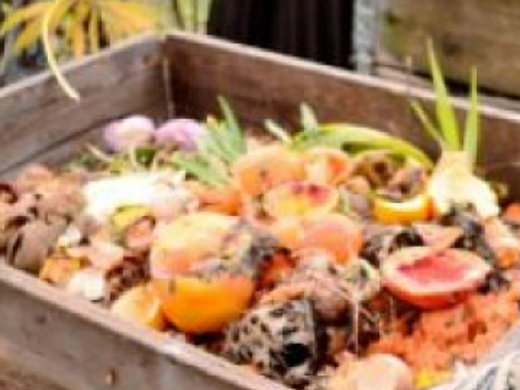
Q1. How much distance separates the camera from the food waste pile at (280, 244) (feet)? Return JSON.
A1. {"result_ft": 5}

